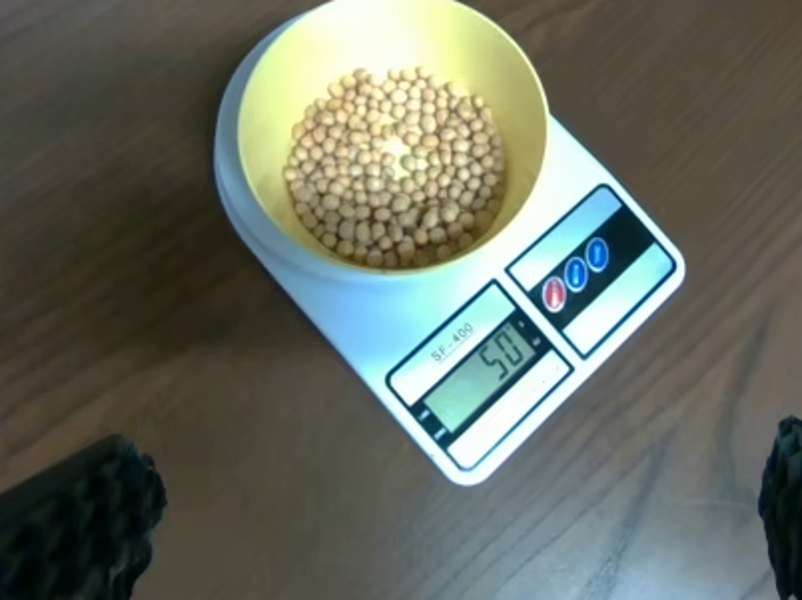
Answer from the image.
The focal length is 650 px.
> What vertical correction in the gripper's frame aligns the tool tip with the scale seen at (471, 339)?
down: 4in
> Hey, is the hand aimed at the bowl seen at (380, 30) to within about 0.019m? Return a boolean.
false
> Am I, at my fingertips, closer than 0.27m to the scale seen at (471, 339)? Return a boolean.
true
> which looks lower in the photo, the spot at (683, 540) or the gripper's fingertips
the spot at (683, 540)
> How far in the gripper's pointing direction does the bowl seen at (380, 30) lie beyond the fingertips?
~9in
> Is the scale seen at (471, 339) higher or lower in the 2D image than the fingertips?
higher
